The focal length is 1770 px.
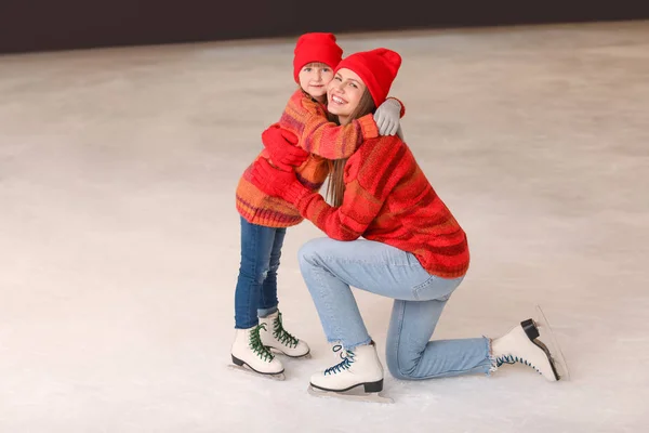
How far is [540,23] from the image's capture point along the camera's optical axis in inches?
684

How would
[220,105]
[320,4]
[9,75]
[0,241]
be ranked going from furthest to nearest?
[320,4], [9,75], [220,105], [0,241]

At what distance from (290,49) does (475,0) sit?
2.52 m

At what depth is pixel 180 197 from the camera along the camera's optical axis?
790cm

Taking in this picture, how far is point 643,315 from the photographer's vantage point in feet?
17.9

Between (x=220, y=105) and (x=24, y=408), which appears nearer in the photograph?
(x=24, y=408)

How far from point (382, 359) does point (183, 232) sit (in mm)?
2155

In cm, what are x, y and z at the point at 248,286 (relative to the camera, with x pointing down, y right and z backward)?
(19, -20, -473)

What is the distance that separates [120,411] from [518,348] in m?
1.07

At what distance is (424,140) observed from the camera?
961 cm

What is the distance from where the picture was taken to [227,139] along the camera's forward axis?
9.79m

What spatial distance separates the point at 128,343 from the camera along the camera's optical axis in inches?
209

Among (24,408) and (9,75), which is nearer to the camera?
(24,408)

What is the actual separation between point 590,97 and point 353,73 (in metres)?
7.16

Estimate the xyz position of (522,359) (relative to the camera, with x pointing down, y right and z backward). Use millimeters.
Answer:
(383, 531, -4723)

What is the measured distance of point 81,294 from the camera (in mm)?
5984

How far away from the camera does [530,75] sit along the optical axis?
41.3 ft

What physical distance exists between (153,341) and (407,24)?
12.3m

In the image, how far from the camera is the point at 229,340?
529cm

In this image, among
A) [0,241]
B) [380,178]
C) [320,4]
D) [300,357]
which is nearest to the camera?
[380,178]

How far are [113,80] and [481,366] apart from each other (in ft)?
28.8

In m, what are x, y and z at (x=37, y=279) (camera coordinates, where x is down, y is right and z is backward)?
(0.22, -1.02, -6.26)

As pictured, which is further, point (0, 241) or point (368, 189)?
point (0, 241)
